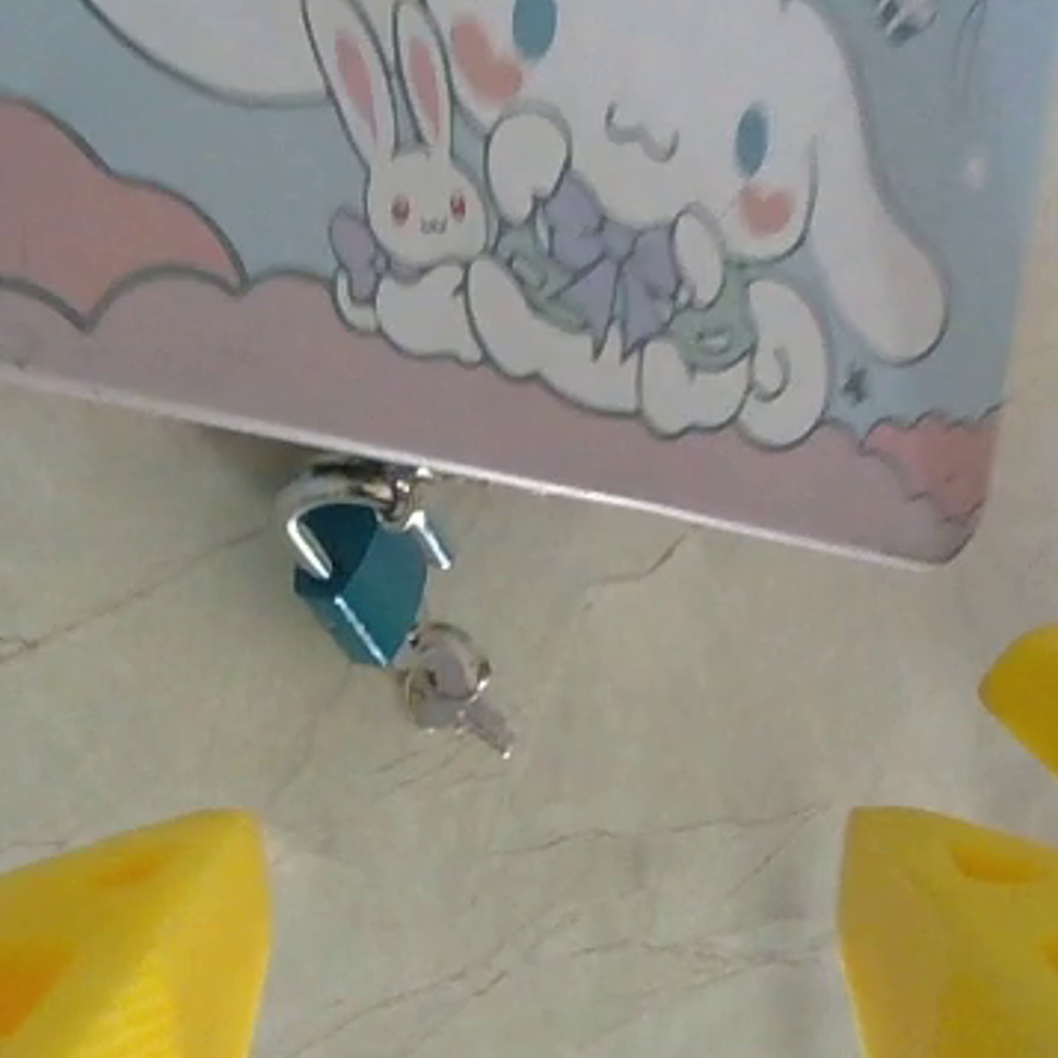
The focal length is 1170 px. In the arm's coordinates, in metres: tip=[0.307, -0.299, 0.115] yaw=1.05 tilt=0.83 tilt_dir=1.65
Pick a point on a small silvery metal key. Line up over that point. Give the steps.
Small silvery metal key: at (446, 671)
Where the gripper would land: (87, 669)
Error right in the picture: about 0.062 m
Error up in the picture: about -0.010 m
Picture right, in the arm's axes = (cos(yaw), sin(yaw)) = (cos(1.05), sin(1.05)) = (0.498, 0.867)
Picture up, in the arm's axes = (-sin(yaw), cos(yaw)) = (-0.867, 0.498)
Move = error right * picture right + error up * picture up = 0.062 * (0.498, 0.867) + (-0.010) * (-0.867, 0.498) = (0.040, 0.049) m
Goal = tip + move = (0.307, -0.299) + (0.040, 0.049) = (0.347, -0.250) m
Length of the move = sqrt(0.040^2 + 0.049^2) = 0.063 m
Lined up already (within 0.02 m)? 0.063 >= 0.02, so no
